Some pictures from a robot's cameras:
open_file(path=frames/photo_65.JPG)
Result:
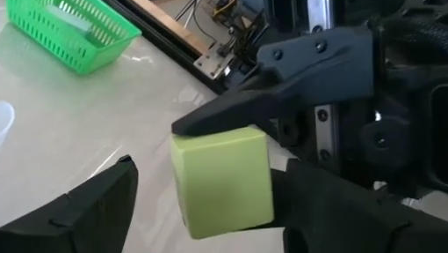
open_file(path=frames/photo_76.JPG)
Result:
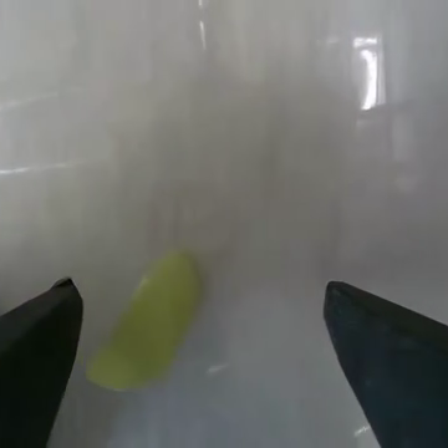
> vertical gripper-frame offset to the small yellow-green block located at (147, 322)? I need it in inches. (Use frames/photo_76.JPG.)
Down 0.9 inches
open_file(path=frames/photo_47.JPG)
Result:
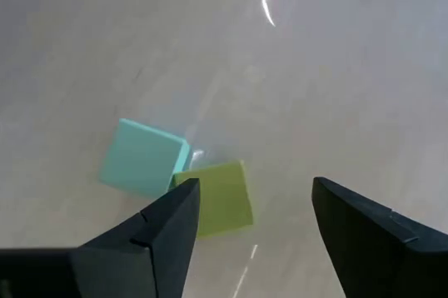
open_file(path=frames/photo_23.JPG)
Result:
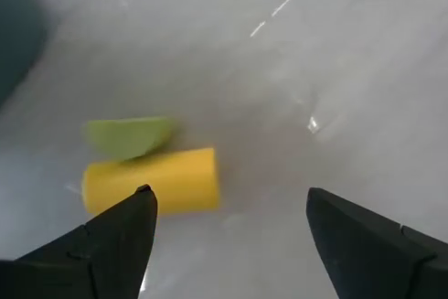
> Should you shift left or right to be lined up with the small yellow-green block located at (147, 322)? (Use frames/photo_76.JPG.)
Left
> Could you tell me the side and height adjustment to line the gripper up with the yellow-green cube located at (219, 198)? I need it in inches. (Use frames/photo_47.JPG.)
Left 0.7 inches / down 0.5 inches
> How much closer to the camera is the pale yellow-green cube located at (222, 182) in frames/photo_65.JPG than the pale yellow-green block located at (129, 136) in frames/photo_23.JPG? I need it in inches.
1.7 inches
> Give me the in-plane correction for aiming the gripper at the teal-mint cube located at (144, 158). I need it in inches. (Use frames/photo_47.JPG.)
Left 2.0 inches / up 0.3 inches
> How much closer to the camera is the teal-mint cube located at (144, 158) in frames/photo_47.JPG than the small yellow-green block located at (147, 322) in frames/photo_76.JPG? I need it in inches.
0.8 inches
